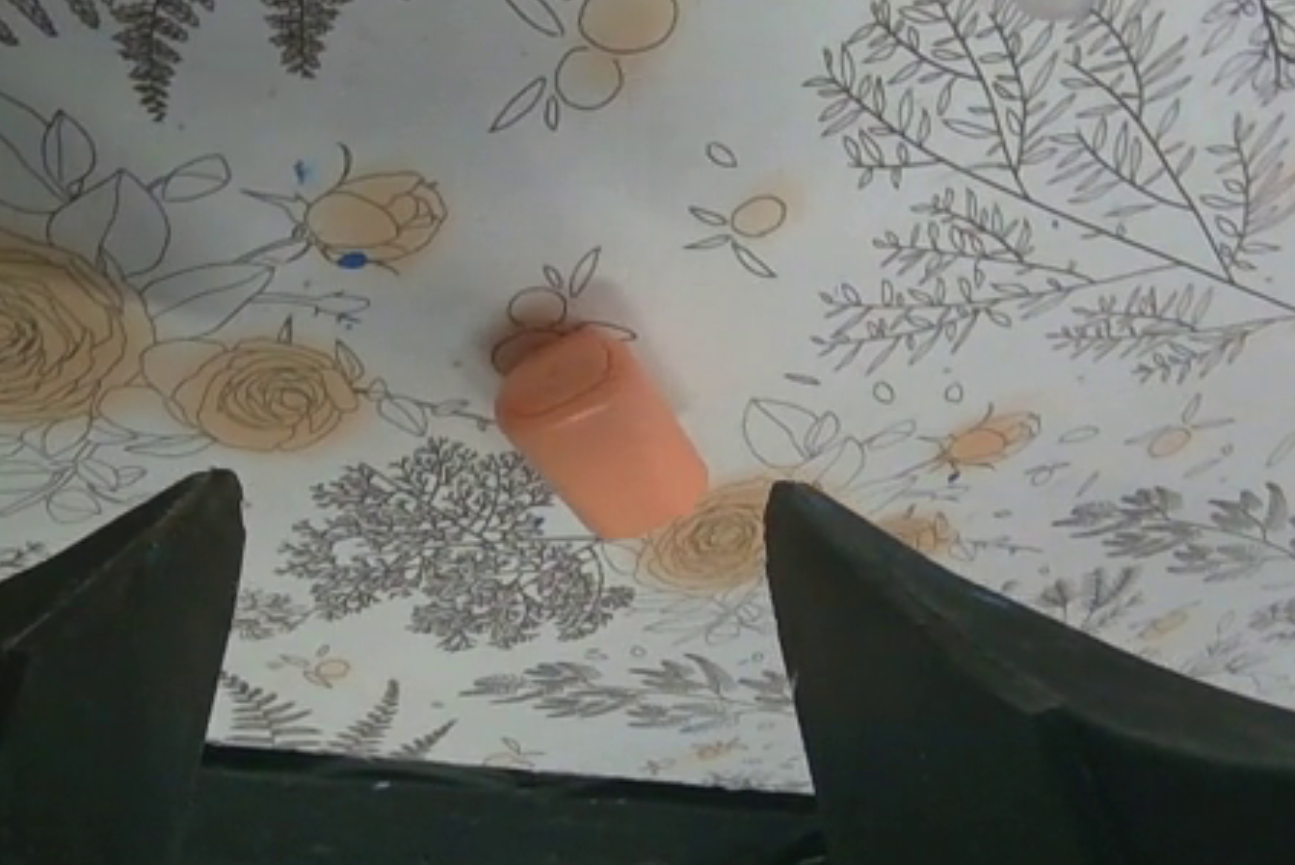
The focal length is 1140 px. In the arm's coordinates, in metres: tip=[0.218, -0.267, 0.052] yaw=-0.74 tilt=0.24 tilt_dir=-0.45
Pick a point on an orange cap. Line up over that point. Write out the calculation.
Orange cap: at (596, 435)
Where the gripper would land: (445, 310)
Offset right in the image ~ 0.020 m
Offset up in the image ~ -0.017 m
Image right, in the arm's axes = (cos(yaw), sin(yaw)) = (cos(-0.74), sin(-0.74)) = (0.738, -0.674)
Image up, in the arm's axes = (-sin(yaw), cos(yaw)) = (0.674, 0.738)
Move = offset right * image right + offset up * image up = 0.020 * (0.738, -0.674) + (-0.017) * (0.674, 0.738) = (0.003, -0.026) m
Target = tip + move = (0.218, -0.267) + (0.003, -0.026) = (0.221, -0.293) m
Length of the move = sqrt(0.003**2 + (-0.026)**2) = 0.026 m
Lined up already (within 0.02 m)? 0.026 >= 0.02, so no
